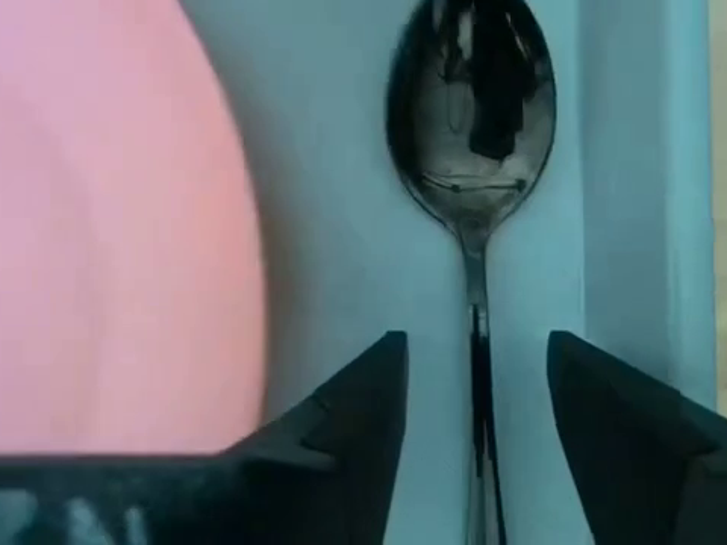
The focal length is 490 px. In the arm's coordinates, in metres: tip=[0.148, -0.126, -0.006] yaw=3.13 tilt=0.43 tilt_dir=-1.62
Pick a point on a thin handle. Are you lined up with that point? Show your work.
Thin handle: pixel (474, 327)
Where the gripper would land: (480, 354)
Gap right in the image ≈ -0.001 m
Gap up in the image ≈ 0.007 m
Image right, in the arm's axes = (cos(yaw), sin(yaw)) = (cos(3.13), sin(3.13)) = (-1.000, 0.012)
Image up, in the arm's axes = (-sin(yaw), cos(yaw)) = (-0.012, -1.000)
Move = gap right × image right + gap up × image up = -0.001 × (-1.000, 0.012) + 0.007 × (-0.012, -1.000) = (0.001, -0.007) m
Target = tip + move = (0.148, -0.126) + (0.001, -0.007) = (0.149, -0.133) m
Length of the move = √(0.001² + (-0.007)²) = 0.007 m
Lined up (within 0.02 m)? 0.007 < 0.02, so yes
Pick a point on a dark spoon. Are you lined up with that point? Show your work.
Dark spoon: pixel (473, 105)
Where the gripper would land: (480, 354)
Gap right in the image ≈ -0.002 m
Gap up in the image ≈ 0.058 m
Image right, in the arm's axes = (cos(yaw), sin(yaw)) = (cos(3.13), sin(3.13)) = (-1.000, 0.012)
Image up, in the arm's axes = (-sin(yaw), cos(yaw)) = (-0.012, -1.000)
Move = gap right × image right + gap up × image up = -0.002 × (-1.000, 0.012) + 0.058 × (-0.012, -1.000) = (0.001, -0.058) m
Target = tip + move = (0.148, -0.126) + (0.001, -0.058) = (0.149, -0.184) m
Length of the move = √(0.001² + (-0.058)²) = 0.058 m
Lined up (within 0.02 m)? 0.058 ≥ 0.02, so no
